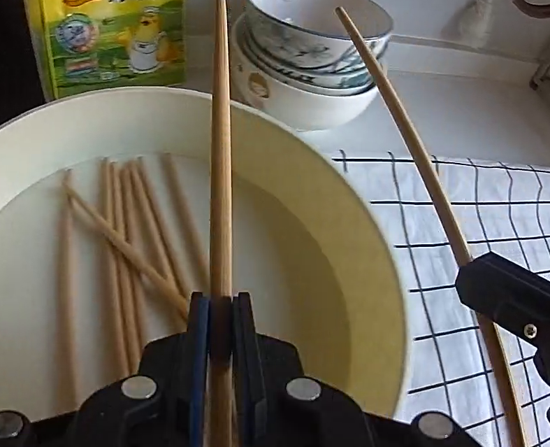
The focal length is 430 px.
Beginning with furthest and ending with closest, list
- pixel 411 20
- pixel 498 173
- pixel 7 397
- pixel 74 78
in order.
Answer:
pixel 411 20 > pixel 498 173 > pixel 74 78 > pixel 7 397

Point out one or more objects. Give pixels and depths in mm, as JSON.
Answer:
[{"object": "big white bowl", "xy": [11, 163], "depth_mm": 245}]

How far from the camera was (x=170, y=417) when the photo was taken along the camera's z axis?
0.075 meters

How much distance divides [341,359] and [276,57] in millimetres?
218

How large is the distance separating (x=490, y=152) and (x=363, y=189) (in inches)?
8.36

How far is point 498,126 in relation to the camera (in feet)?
1.606

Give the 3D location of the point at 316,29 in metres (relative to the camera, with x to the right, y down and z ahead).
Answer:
(0.040, -0.168, 0.346)

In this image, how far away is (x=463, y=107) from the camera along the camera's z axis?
488 millimetres

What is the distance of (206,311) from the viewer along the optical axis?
0.368 ft

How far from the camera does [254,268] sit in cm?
28.2

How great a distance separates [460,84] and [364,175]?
27.3cm

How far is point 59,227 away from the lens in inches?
10.26

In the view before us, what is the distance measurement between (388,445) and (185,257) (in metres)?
0.214

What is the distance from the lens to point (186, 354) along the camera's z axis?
0.303ft

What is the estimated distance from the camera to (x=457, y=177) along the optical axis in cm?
38.4

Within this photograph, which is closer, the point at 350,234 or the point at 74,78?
the point at 350,234

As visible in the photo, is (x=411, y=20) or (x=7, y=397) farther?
(x=411, y=20)

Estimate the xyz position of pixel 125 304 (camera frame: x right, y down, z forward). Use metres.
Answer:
(-0.089, 0.050, 0.243)
